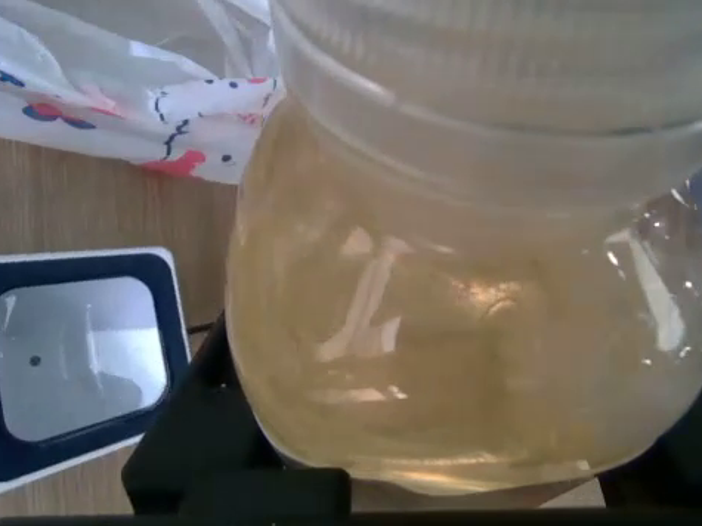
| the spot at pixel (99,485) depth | 11.3 in |
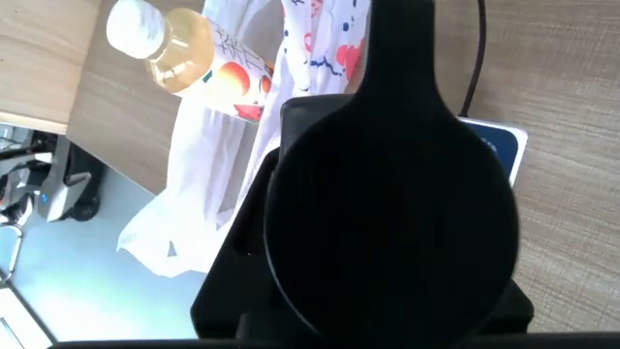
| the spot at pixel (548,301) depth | 9.6 in |
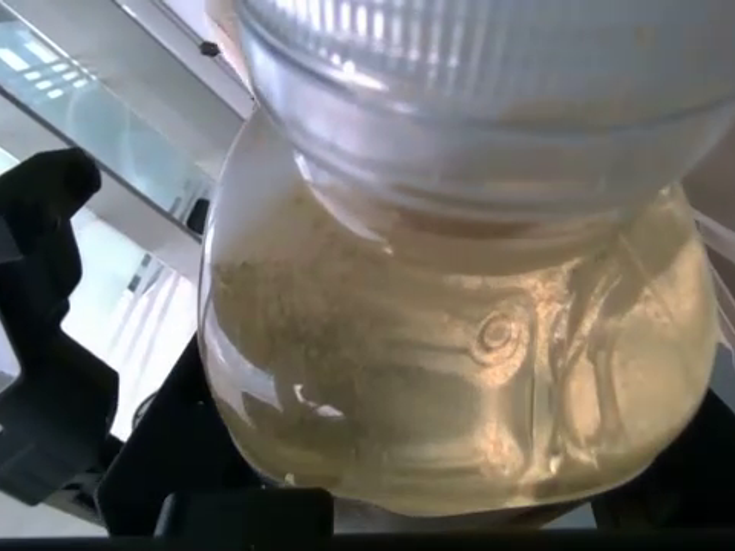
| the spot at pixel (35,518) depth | 12.4 in |
